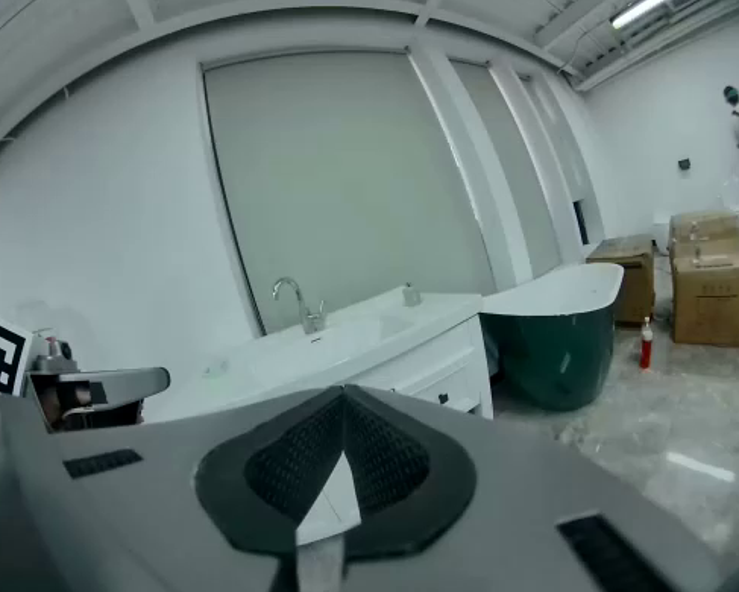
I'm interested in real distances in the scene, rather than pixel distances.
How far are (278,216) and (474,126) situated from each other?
1.484 m

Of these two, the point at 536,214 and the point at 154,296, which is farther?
the point at 536,214

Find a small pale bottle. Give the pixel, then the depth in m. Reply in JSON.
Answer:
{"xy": [413, 293], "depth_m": 0.966}

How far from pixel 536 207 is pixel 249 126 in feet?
7.853

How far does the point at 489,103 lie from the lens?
5.298 feet

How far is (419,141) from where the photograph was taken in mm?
1375

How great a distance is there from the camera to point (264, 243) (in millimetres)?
1067

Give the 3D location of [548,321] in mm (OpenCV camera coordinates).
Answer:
(629, 98, 713)

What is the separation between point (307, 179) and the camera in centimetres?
112.5

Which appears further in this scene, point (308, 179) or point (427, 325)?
point (308, 179)

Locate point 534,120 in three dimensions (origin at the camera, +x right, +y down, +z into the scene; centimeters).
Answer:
(164.9, -162.0, 160.8)

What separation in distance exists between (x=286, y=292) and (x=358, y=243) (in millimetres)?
476

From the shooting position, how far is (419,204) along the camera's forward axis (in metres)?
1.381

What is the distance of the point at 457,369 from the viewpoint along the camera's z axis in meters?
0.697

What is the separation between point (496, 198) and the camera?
4.592 feet

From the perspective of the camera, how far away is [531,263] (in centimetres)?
179.6

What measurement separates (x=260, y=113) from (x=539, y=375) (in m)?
2.046

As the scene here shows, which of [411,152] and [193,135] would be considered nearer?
[193,135]
